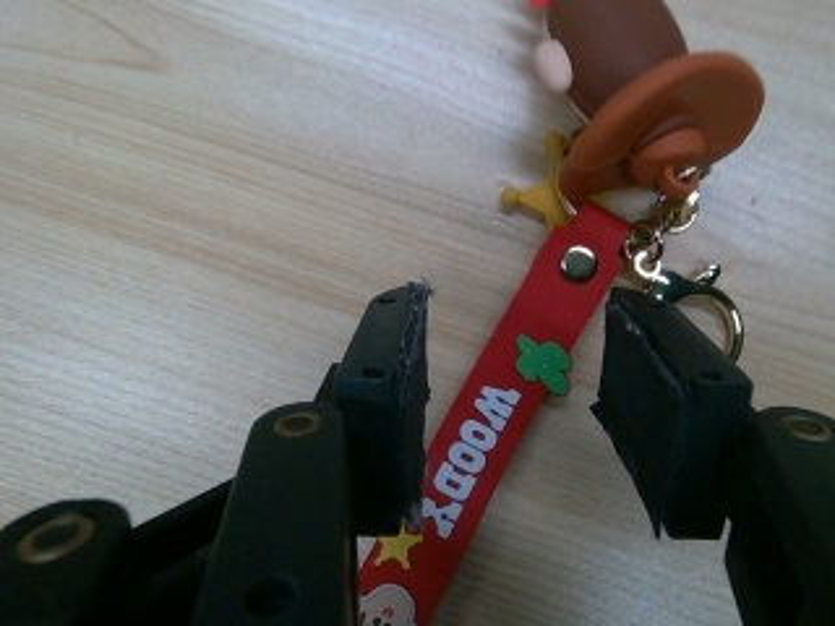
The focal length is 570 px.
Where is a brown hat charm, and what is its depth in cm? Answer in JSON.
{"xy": [661, 105], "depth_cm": 10.1}
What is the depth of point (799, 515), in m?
0.057
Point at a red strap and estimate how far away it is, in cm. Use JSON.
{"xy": [531, 353], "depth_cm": 12.1}
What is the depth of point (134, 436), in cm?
12.7
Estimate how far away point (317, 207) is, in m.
0.130
